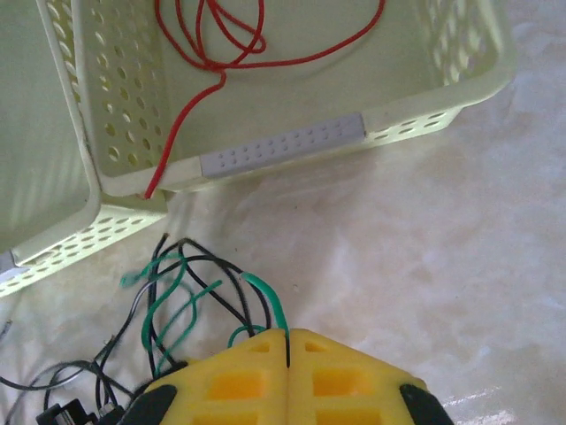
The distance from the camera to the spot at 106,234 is 9.3 in.
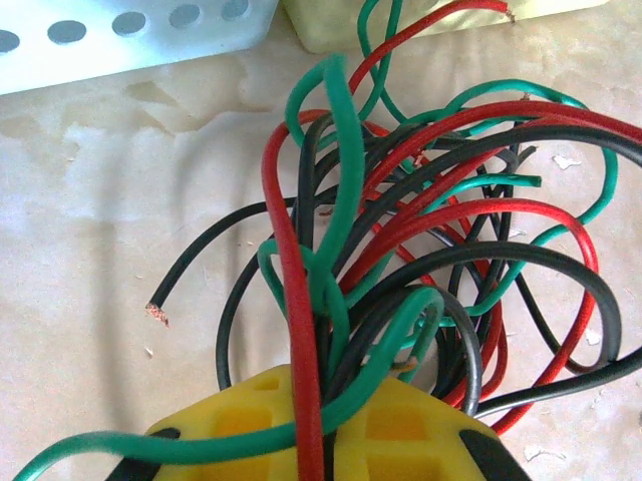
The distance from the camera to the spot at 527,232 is 6.3 in.
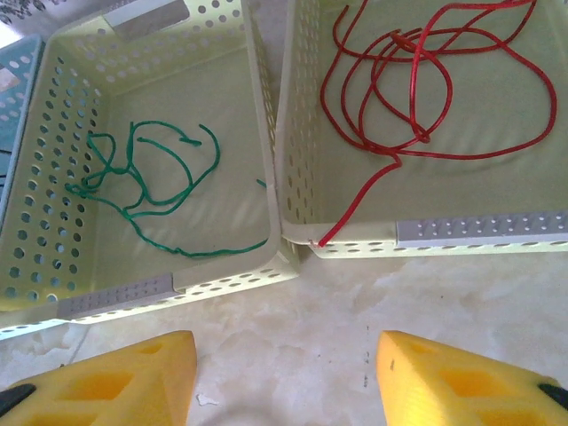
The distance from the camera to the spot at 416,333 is 8.8 in.
